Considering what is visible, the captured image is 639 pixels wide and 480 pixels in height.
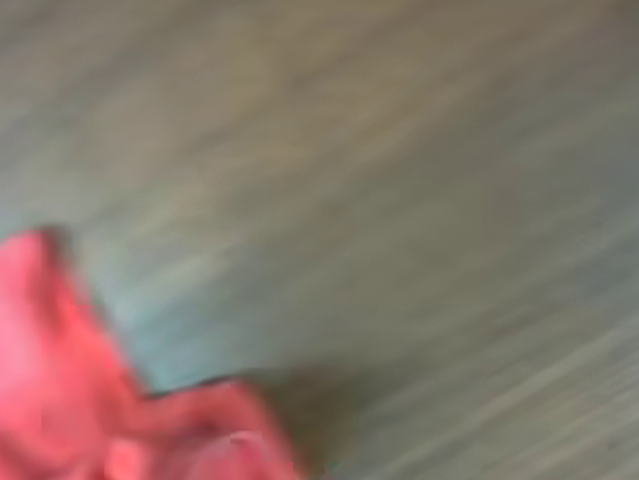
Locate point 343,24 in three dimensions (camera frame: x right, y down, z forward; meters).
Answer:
(0.011, -0.098, 0.298)

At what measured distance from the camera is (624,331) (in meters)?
0.265

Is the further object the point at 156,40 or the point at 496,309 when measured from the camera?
the point at 156,40

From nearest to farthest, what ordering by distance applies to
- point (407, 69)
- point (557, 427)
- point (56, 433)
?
point (557, 427), point (407, 69), point (56, 433)

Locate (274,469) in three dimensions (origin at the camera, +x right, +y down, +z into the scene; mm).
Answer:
(-21, 107, 292)

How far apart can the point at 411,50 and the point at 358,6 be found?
3.2cm

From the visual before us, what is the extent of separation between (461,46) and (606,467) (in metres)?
0.195

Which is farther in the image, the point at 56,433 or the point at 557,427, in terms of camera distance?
the point at 56,433

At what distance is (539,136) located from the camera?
0.277 metres

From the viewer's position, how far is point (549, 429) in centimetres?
26.9

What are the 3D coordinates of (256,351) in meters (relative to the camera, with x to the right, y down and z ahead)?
(-0.029, 0.052, 0.297)

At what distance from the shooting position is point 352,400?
287 millimetres

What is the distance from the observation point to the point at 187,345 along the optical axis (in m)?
0.304

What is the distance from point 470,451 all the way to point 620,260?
10.6 centimetres

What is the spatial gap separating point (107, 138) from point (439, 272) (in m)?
0.172

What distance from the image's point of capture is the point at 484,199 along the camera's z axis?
28.0 centimetres

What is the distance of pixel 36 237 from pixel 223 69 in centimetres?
12.4

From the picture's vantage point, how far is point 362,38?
0.295 metres

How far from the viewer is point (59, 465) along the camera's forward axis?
0.314 m

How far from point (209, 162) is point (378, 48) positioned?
94 mm

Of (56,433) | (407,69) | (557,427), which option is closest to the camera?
(557,427)

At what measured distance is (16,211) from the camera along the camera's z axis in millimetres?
326
